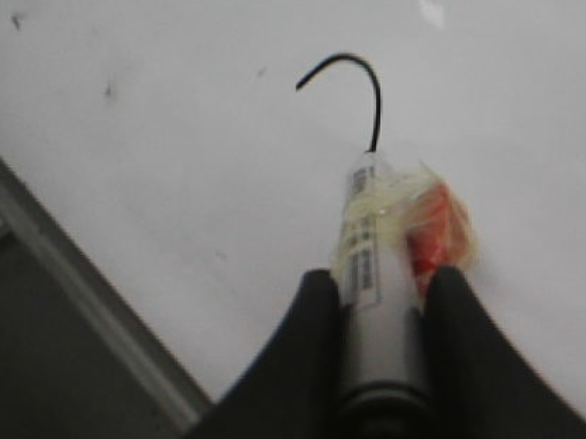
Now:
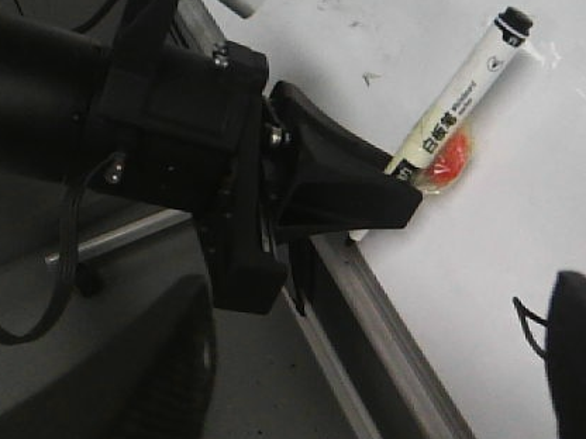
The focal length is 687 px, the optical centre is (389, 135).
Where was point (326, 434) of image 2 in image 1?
hidden
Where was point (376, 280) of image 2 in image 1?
[71, 245]
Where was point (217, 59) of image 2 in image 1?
moved
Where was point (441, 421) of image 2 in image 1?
[157, 378]
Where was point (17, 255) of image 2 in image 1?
out of view
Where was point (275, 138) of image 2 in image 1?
moved
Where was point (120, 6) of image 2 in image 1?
moved
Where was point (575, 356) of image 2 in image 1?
on the gripper
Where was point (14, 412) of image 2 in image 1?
on the gripper
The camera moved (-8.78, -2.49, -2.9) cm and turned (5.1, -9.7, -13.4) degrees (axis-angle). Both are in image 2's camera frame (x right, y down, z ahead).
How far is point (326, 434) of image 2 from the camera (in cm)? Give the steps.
In image 1: hidden, so can't triangulate
Depth ≈ 111.6 cm
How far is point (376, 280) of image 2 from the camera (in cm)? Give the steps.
In image 1: (71, 245)
Lens distortion: small
Corrected for the turn = (71, 245) rotated by (-5.1, 9.7, 13.4) degrees = (177, 239)
Parallax in x = 177 - 376 = -199 px
Pixels from centre = 177 - 389 = -212 px
Depth = (focal length * move right - pixels from centre * move ahead) / parallax = (687 * (-8.78) - (-212) * (-2.9)) / (-199) = (-6031.86 - 614.8) / (-199) = -6646.66 / (-199) = 33.4 cm
